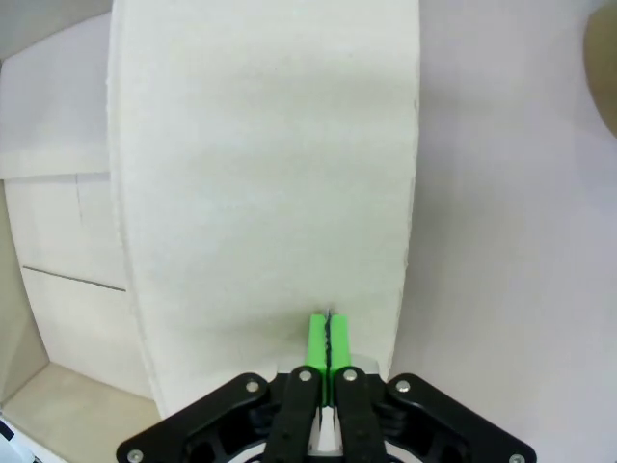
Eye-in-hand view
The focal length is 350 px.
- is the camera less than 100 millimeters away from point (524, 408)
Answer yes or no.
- no
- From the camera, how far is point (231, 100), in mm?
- 105 millimeters
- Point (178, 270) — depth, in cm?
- 12.1 centimeters
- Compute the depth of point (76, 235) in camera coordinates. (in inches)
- 9.6 inches
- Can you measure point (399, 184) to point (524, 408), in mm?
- 254 millimeters
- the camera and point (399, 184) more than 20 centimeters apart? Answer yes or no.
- no
